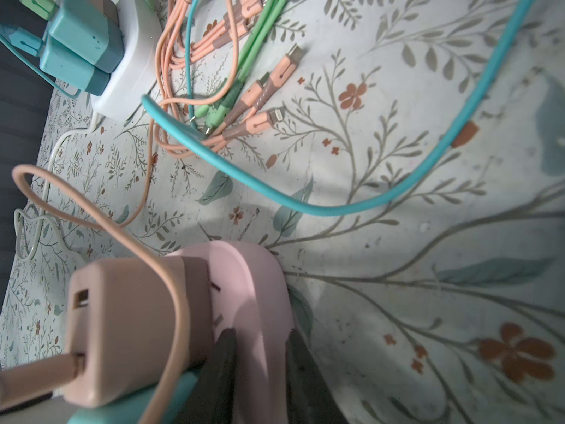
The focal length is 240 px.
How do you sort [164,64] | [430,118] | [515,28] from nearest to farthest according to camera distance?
[515,28]
[430,118]
[164,64]

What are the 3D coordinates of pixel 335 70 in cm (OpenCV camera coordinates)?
(2.7, -6.8, 12.3)

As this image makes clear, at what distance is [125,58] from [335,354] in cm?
26.0

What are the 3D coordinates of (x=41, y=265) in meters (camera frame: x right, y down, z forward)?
(-0.374, 0.078, 0.339)

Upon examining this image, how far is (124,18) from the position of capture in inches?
8.17

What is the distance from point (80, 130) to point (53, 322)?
245 mm

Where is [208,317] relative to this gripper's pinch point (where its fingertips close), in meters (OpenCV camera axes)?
(-0.023, -0.005, 0.008)

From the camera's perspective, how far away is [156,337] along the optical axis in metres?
0.079

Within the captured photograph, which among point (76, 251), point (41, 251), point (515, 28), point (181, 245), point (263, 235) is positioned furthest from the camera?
point (41, 251)

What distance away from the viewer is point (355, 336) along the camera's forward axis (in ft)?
0.340

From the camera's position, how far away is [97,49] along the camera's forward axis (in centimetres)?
18.3

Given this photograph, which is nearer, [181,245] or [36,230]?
[181,245]

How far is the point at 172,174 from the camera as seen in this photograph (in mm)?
187

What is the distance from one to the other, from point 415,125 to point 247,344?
4.21 inches

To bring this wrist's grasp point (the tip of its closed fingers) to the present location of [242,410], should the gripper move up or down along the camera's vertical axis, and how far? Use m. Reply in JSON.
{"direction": "down", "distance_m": 0.022}

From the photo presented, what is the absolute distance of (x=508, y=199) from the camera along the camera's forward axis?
8.5 cm

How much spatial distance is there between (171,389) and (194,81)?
0.639 ft

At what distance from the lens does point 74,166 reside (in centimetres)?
31.7

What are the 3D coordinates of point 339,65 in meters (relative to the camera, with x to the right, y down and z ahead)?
(0.029, -0.070, 0.123)

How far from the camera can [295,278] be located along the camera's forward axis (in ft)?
0.396

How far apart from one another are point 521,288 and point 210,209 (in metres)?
0.147

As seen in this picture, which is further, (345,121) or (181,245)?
(181,245)

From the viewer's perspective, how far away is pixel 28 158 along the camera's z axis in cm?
45.9

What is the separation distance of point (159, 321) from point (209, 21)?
0.212 meters

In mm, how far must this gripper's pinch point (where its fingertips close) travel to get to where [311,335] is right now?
29

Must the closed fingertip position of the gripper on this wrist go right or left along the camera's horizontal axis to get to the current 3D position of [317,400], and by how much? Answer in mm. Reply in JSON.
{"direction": "right", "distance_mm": 18}

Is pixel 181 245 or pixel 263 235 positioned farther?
pixel 181 245
